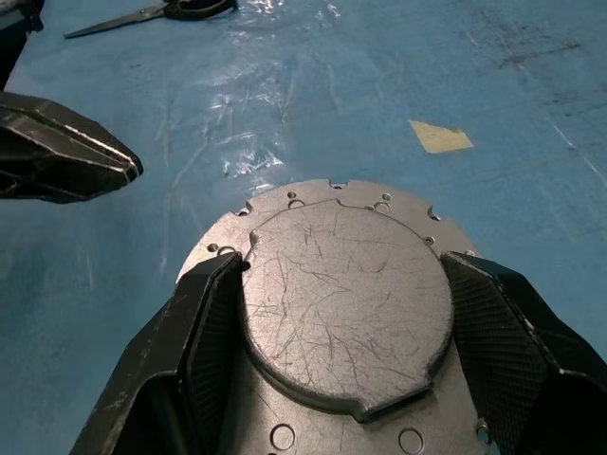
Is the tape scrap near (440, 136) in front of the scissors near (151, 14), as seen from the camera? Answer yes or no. Yes.
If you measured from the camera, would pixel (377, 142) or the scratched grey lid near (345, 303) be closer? The scratched grey lid near (345, 303) is the nearer one.
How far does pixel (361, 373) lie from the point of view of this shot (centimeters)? 7.8 cm or so.
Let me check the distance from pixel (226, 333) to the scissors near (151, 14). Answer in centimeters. approx 32.7 cm
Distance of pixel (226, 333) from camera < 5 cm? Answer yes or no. No.
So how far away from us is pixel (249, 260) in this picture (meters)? It's roughly 0.100 m from the lens.
